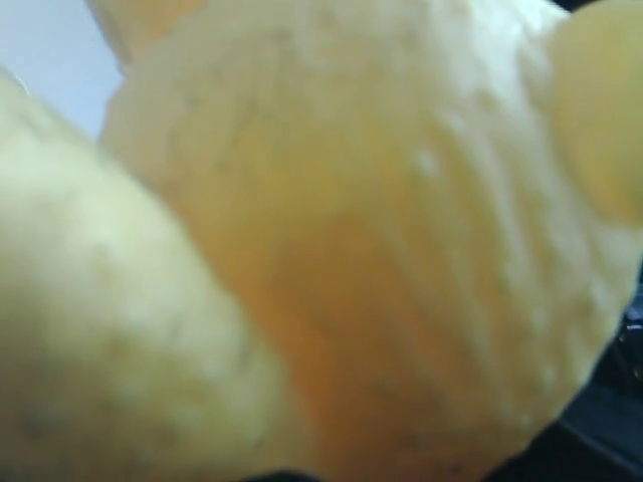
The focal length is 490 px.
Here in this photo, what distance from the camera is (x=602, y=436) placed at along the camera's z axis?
6.1 cm

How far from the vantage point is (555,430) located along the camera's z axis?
64 mm

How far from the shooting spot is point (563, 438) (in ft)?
0.200

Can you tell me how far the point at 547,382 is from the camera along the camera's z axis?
2.93 inches
